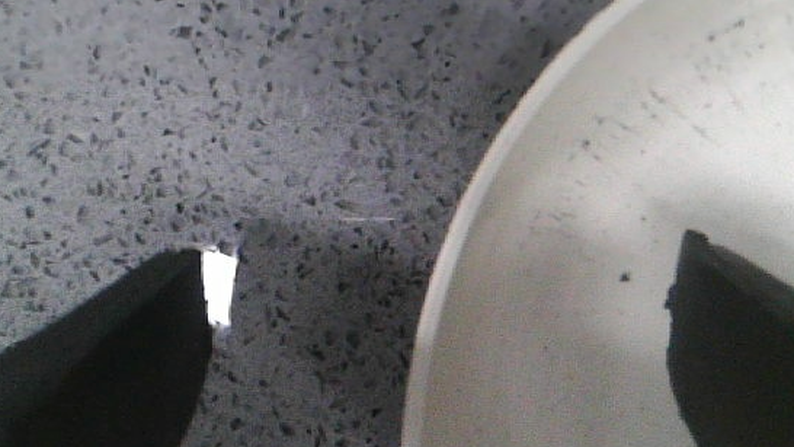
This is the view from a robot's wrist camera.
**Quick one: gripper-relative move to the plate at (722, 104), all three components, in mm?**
right by 56 mm; up by 28 mm; forward by 34 mm

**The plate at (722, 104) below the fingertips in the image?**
no

